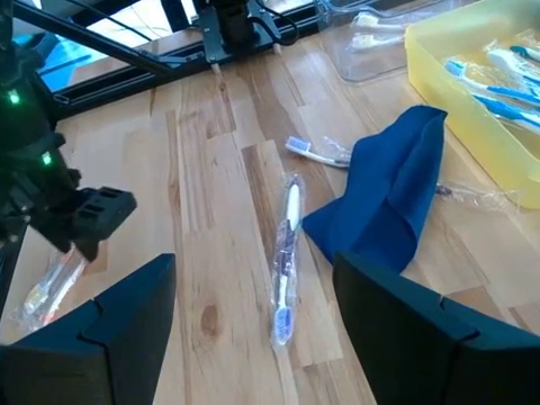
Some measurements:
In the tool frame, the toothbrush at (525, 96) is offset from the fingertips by 30.2 cm right, 2.8 cm up and 29.8 cm forward.
